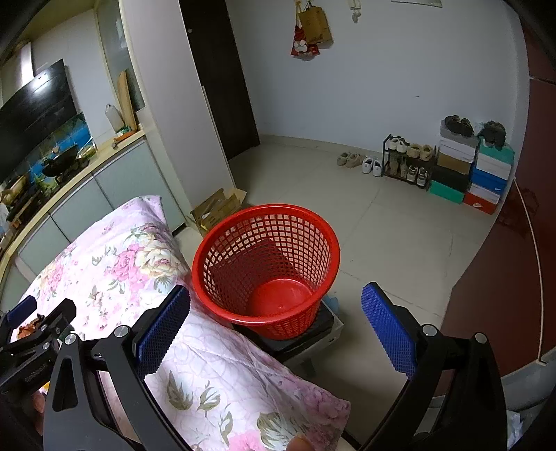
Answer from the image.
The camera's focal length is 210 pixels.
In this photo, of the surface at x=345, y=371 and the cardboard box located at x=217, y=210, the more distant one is the cardboard box located at x=217, y=210.
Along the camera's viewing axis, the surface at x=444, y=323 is 64.2 centimeters out.
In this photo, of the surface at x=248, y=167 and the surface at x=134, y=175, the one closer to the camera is the surface at x=134, y=175.
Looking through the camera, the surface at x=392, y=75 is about 110.2 centimeters away.
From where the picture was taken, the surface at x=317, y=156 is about 191.2 centimeters away.
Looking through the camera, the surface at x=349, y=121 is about 164.0 centimeters away.
